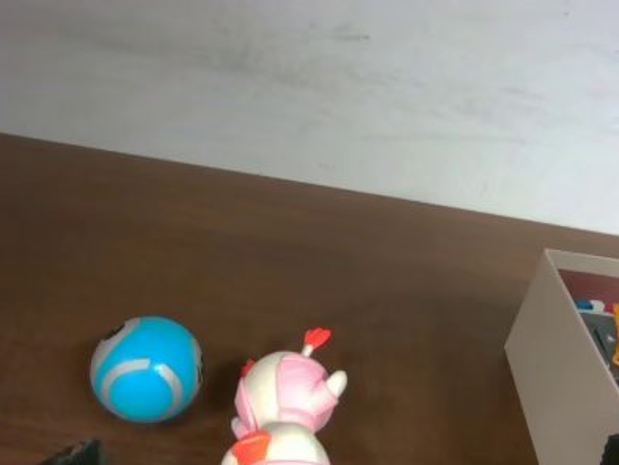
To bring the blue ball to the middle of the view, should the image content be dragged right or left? right
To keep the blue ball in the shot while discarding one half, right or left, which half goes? right
